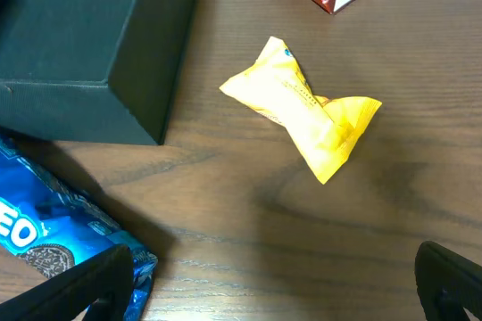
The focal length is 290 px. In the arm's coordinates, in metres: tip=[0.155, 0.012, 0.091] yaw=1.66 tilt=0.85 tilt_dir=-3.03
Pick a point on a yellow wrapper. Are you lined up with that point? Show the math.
Yellow wrapper: at (324, 123)
Going straight down, the gripper lands at: (273, 277)
Gap right in the image ≈ 0.032 m
Gap up in the image ≈ 0.089 m
Image right, in the arm's axes = (cos(yaw), sin(yaw)) = (cos(1.66), sin(1.66)) = (-0.089, 0.996)
Image up, in the arm's axes = (-sin(yaw), cos(yaw)) = (-0.996, -0.089)
Move = gap right × image right + gap up × image up = 0.032 × (-0.089, 0.996) + 0.089 × (-0.996, -0.089) = (-0.091, 0.024) m
Target = tip + move = (0.155, 0.012) + (-0.091, 0.024) = (0.064, 0.036) m
Distance to move = √((-0.091)² + 0.024²) = 0.094 m
Lined up (within 0.02 m)? 0.094 ≥ 0.02, so no
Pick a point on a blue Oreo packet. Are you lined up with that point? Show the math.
Blue Oreo packet: at (41, 215)
Going straight down, the gripper lands at: (273, 277)
Gap right in the image ≈ -0.135 m
Gap up in the image ≈ 0.030 m
Image right, in the arm's axes = (cos(yaw), sin(yaw)) = (cos(1.66), sin(1.66)) = (-0.089, 0.996)
Image up, in the arm's axes = (-sin(yaw), cos(yaw)) = (-0.996, -0.089)
Move = gap right × image right + gap up × image up = -0.135 × (-0.089, 0.996) + 0.030 × (-0.996, -0.089) = (-0.018, -0.137) m
Target = tip + move = (0.155, 0.012) + (-0.018, -0.137) = (0.137, -0.125) m
Distance to move = √((-0.018)² + (-0.137)²) = 0.138 m
Lined up (within 0.02 m)? 0.138 ≥ 0.02, so no
